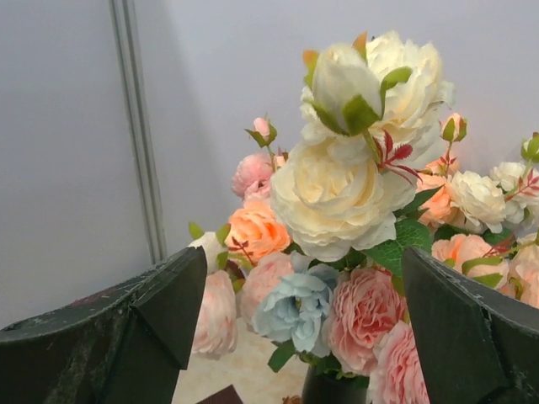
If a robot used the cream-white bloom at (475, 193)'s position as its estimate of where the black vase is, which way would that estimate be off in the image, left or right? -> Right
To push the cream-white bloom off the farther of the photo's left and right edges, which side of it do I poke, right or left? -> Right
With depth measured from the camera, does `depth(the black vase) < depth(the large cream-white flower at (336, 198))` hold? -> No
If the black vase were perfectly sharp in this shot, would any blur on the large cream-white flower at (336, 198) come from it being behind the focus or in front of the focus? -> In front of the focus
